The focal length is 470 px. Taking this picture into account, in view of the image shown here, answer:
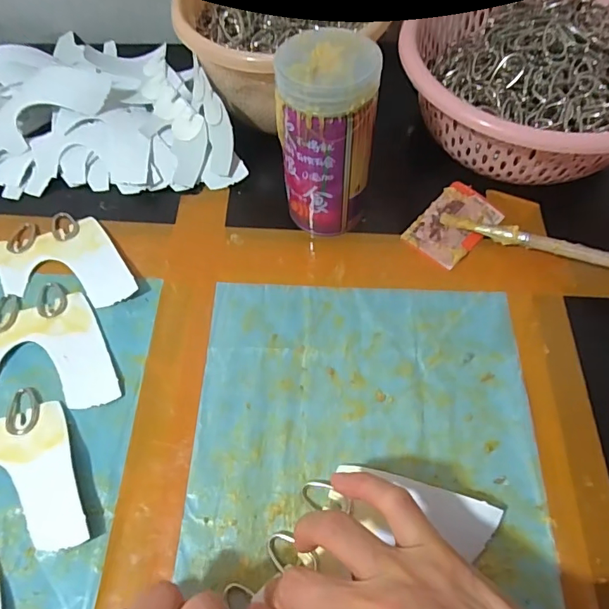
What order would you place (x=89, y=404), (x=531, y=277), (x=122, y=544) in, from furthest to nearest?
(x=531, y=277) > (x=89, y=404) > (x=122, y=544)

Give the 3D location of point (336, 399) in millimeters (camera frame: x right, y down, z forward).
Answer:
(22, 66, 322)

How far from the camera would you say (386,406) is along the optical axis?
318mm

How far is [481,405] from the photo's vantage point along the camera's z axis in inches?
12.46

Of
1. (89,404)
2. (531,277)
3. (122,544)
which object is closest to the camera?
(122,544)

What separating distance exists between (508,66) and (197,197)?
0.921 ft

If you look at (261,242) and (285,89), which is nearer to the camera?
(285,89)

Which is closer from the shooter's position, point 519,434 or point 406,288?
point 519,434

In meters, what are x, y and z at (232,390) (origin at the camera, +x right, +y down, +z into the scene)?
(-0.051, 0.060, 0.327)

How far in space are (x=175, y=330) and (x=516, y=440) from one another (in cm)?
24.8

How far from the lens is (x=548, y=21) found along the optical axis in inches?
15.39

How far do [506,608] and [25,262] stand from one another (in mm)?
395

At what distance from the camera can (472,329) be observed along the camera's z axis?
13.46 inches

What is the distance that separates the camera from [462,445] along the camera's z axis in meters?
0.305

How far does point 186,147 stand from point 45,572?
13.00 inches

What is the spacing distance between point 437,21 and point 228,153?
0.226 metres

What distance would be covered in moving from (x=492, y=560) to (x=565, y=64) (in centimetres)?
37.4

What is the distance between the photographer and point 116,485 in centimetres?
29.6

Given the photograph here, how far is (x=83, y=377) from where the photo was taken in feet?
1.078

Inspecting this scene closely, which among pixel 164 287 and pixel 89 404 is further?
pixel 164 287

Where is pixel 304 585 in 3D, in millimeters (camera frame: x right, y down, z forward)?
(0, 132, 220)

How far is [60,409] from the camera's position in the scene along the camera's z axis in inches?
12.61

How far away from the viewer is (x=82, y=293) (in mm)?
364
